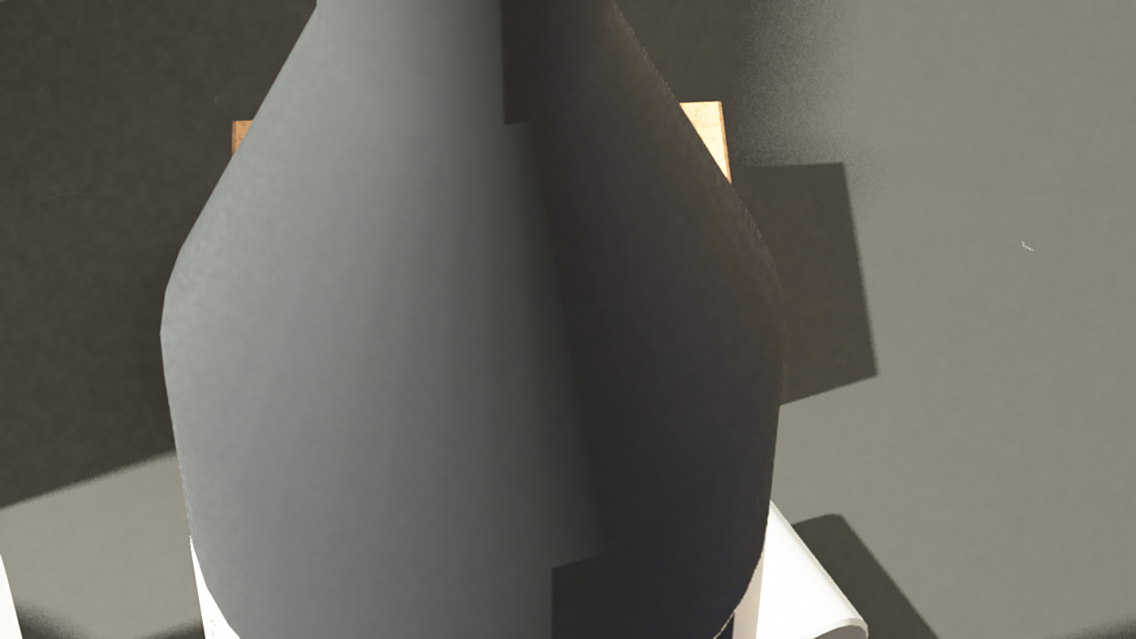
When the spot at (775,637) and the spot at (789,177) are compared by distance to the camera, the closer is the spot at (775,637).
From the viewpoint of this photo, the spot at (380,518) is 0.34m away.
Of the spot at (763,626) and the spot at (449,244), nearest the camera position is the spot at (449,244).
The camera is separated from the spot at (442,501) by 0.33m.
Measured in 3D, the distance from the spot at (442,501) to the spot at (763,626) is 0.20m.
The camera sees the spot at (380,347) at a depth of 0.33m.
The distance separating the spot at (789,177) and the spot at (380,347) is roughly 0.31m.
